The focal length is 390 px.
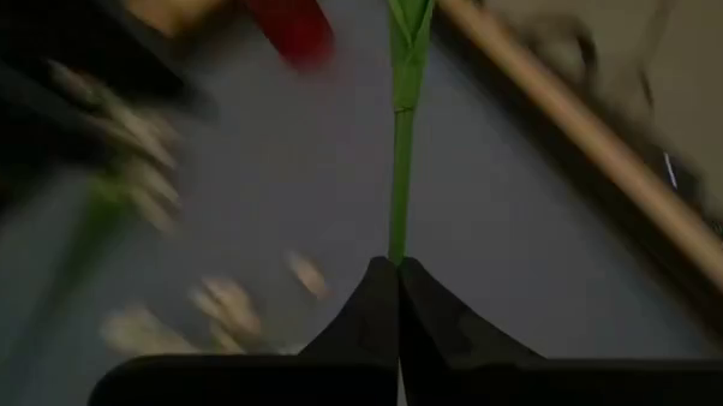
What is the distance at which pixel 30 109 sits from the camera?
10.2 cm

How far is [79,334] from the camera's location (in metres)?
0.371

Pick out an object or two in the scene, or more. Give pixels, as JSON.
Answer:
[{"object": "green stem", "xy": [400, 195]}]

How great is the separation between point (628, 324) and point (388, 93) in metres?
0.250

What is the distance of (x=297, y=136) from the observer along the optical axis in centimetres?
36.5

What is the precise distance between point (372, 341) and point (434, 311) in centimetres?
1.6

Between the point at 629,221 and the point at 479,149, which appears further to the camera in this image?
the point at 479,149

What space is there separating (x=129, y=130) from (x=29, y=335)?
232 millimetres

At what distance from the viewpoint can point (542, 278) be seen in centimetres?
26.7

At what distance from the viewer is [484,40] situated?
32.1 centimetres

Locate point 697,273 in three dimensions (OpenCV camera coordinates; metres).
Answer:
(0.205, 0.043, 0.236)

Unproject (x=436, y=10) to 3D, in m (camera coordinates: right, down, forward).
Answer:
(0.067, -0.171, 0.348)

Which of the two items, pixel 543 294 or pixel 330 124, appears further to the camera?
pixel 330 124

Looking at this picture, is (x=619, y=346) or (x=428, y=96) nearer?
(x=619, y=346)

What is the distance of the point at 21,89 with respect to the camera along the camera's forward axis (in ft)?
0.335

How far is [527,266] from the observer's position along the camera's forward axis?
27.3 cm

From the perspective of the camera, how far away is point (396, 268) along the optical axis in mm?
98

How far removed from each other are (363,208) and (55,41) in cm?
22.1
